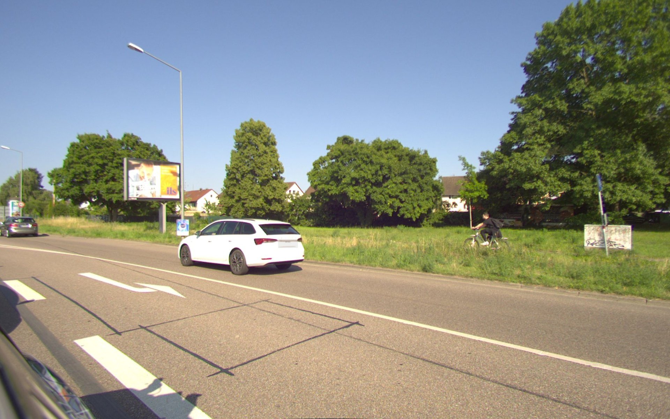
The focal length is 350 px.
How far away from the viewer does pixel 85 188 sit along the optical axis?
172ft

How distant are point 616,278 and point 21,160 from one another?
167ft

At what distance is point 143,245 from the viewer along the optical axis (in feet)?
64.9

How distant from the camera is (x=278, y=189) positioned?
4886 centimetres

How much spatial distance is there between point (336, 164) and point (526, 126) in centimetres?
1834

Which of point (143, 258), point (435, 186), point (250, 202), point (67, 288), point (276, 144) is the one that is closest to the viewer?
point (67, 288)

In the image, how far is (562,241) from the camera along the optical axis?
16162 mm

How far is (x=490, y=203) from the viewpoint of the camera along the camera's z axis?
40.7m

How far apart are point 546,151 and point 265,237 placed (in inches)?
1251

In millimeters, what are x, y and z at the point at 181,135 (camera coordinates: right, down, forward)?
(-8447, -4038, 19807)

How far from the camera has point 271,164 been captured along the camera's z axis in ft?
158

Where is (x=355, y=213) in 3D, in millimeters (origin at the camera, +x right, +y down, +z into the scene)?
(3665, 720, 49890)

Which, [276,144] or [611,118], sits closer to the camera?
[611,118]

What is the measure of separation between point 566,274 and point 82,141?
222 feet

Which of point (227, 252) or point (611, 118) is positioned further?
point (611, 118)

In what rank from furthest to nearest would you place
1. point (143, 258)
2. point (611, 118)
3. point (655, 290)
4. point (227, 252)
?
1. point (611, 118)
2. point (143, 258)
3. point (227, 252)
4. point (655, 290)

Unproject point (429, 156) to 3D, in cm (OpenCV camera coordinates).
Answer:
(1092, -556, 3837)

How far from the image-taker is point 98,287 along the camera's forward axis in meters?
7.42

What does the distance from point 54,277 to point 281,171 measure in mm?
42109

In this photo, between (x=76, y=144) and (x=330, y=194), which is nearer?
(x=330, y=194)

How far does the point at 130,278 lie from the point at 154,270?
1192mm

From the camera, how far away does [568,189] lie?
95.0ft

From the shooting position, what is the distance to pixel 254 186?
1956 inches
